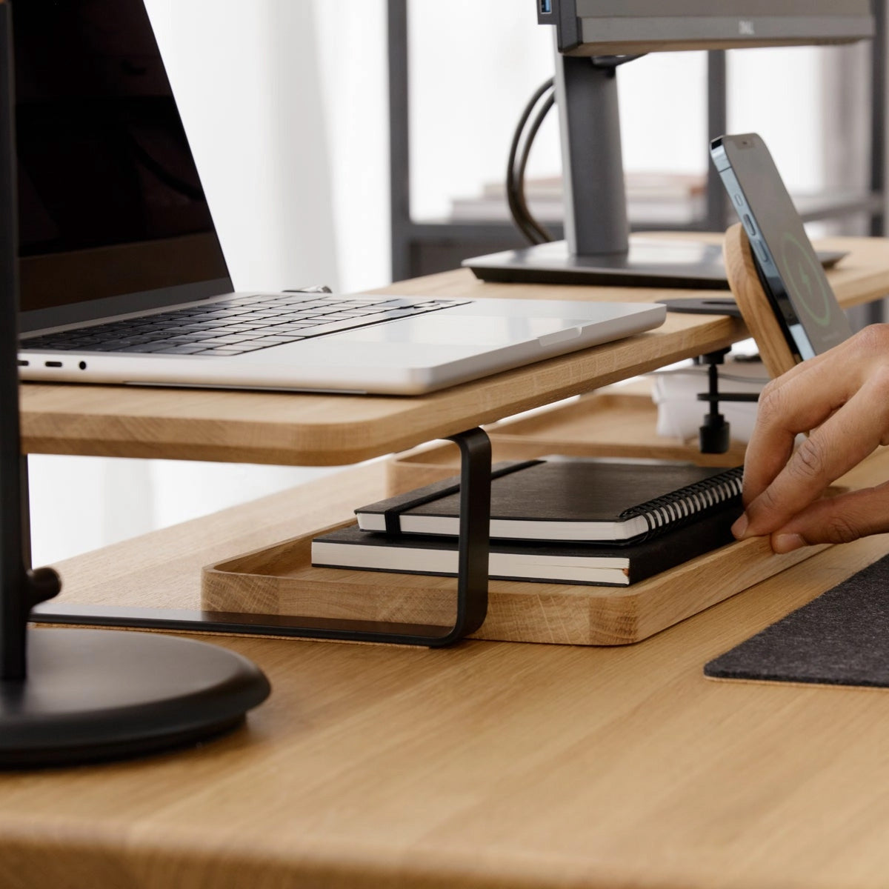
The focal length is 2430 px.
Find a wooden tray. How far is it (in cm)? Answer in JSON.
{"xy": [508, 597], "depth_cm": 104.4}
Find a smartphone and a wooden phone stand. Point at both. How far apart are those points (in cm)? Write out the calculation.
Smartphone: at (779, 246), depth ≈ 127.6 cm
Wooden phone stand: at (755, 302), depth ≈ 123.9 cm
Offset across the image ≈ 3.6 cm
Depth offset = 127.6 - 123.9 = 3.7 cm
Total distance = √(offset across the image² + depth offset²) = √(3.6² + 3.7²) = 5.2 cm
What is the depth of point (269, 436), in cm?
93.2
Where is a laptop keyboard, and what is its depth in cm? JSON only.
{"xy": [239, 325], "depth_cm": 108.4}
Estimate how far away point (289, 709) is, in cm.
96.3
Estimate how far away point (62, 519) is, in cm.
221.7
